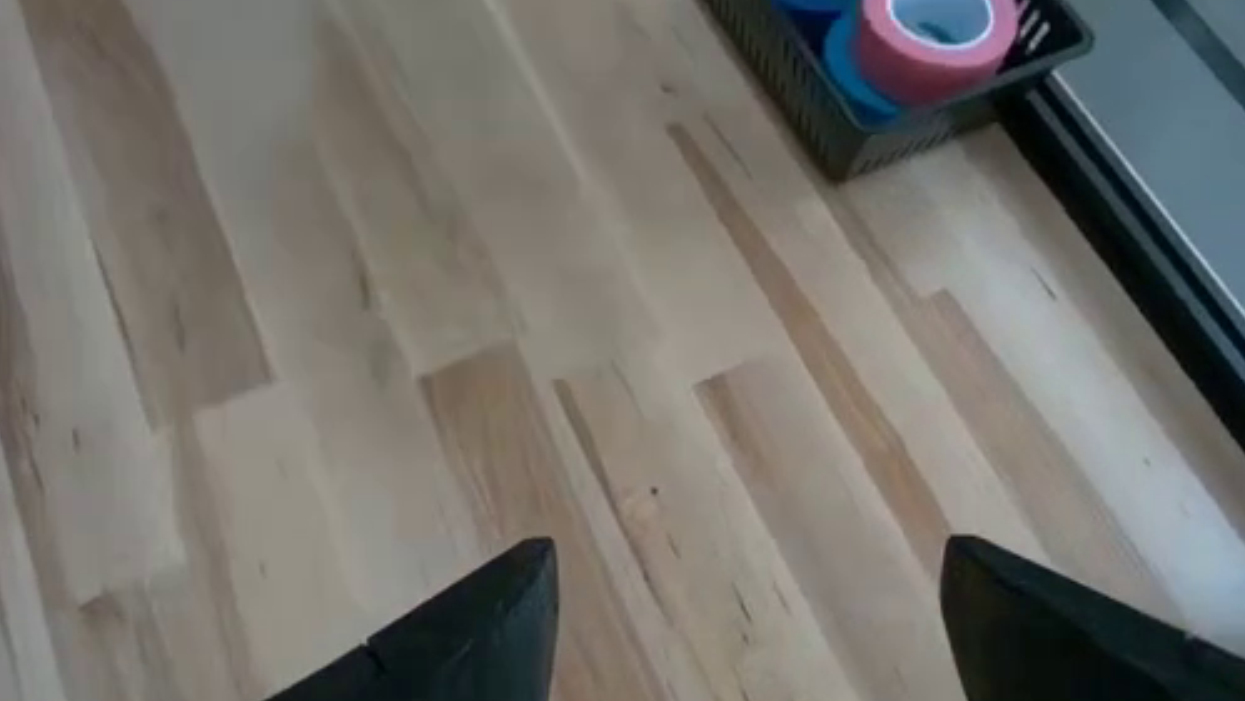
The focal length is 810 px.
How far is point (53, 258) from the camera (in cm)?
29.5
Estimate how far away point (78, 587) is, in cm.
25.7
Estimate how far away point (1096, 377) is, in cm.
31.8
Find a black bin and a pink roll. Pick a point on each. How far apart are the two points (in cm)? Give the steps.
Black bin: at (852, 145), depth ≈ 30.9 cm
Pink roll: at (939, 26), depth ≈ 31.8 cm
Difference across the image ≈ 6.3 cm
Depth difference = 31.8 - 30.9 = 0.9 cm
Straight-line distance = √(difference across the image² + depth difference²) = √(6.3² + 0.9²) = 6.4 cm
